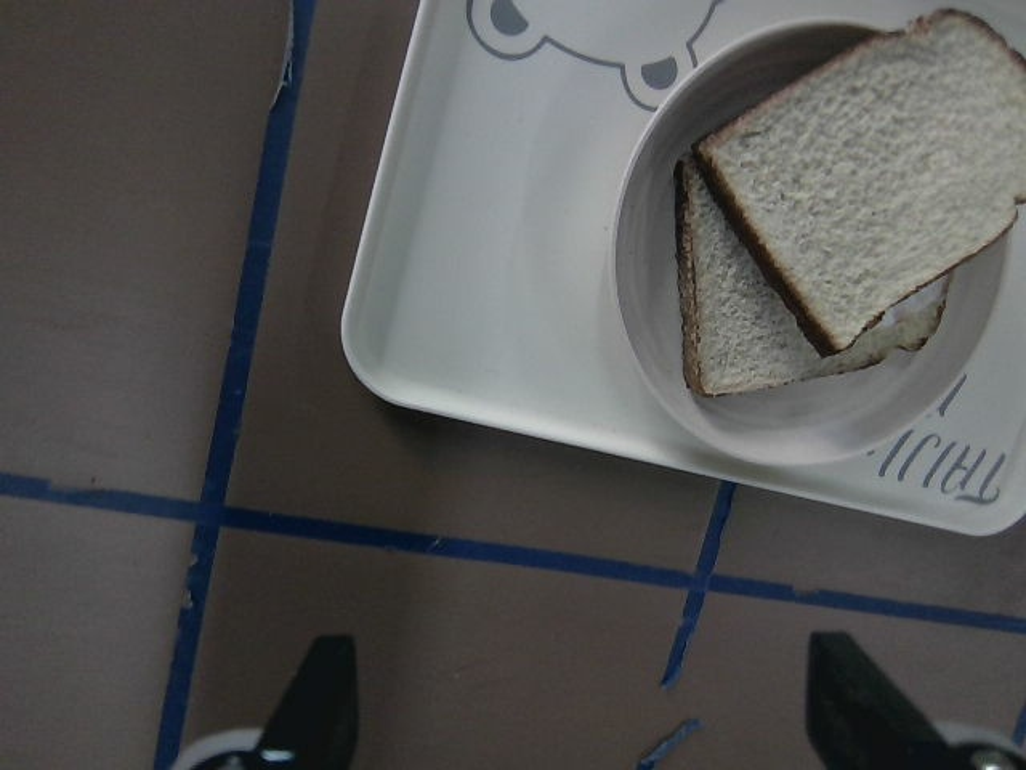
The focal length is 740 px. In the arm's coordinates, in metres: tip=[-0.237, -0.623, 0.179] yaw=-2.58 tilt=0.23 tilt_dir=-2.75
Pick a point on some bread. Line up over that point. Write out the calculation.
Bread: pixel (874, 172)
Going straight down, the gripper lands at: (455, 454)
Error right in the image ≈ 0.169 m
Error up in the image ≈ 0.120 m
Image right, in the arm's axes = (cos(yaw), sin(yaw)) = (cos(-2.58), sin(-2.58)) = (-0.846, -0.533)
Image up, in the arm's axes = (-sin(yaw), cos(yaw)) = (0.533, -0.846)
Move = error right · image right + error up · image up = 0.169 · (-0.846, -0.533) + 0.120 · (0.533, -0.846) = (-0.079, -0.192) m
Target = tip + move = (-0.237, -0.623) + (-0.079, -0.192) = (-0.316, -0.815) m
Length of the move = √((-0.079)² + (-0.192)²) = 0.208 m
Lined up already (within 0.02 m)? 0.208 ≥ 0.02, so no
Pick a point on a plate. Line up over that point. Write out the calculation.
Plate: pixel (828, 417)
Going straight down, the gripper lands at: (455, 454)
Error right in the image ≈ 0.191 m
Error up in the image ≈ 0.006 m
Image right, in the arm's axes = (cos(yaw), sin(yaw)) = (cos(-2.58), sin(-2.58)) = (-0.846, -0.533)
Image up, in the arm's axes = (-sin(yaw), cos(yaw)) = (0.533, -0.846)
Move = error right · image right + error up · image up = 0.191 · (-0.846, -0.533) + 0.006 · (0.533, -0.846) = (-0.158, -0.107) m
Target = tip + move = (-0.237, -0.623) + (-0.158, -0.107) = (-0.395, -0.730) m
Length of the move = √((-0.158)² + (-0.107)²) = 0.191 m
Lined up already (within 0.02 m)? 0.191 ≥ 0.02, so no
